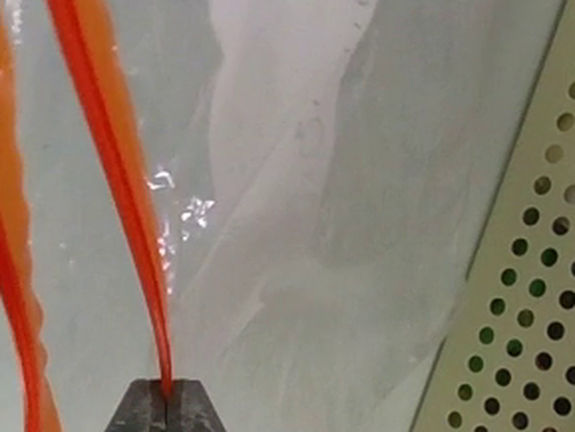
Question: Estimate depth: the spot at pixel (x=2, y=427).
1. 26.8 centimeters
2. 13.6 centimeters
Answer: 1

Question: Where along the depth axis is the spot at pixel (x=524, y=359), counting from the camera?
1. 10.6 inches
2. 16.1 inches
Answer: 2

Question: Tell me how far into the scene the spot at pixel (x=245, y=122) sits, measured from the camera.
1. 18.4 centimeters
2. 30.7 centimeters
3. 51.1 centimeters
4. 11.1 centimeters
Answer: 2

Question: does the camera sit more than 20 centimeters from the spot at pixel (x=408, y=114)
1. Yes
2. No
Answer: 1

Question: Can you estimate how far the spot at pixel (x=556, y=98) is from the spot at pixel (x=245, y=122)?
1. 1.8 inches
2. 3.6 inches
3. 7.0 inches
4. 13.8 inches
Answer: 3

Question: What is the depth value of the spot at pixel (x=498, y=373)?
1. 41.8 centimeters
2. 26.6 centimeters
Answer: 1

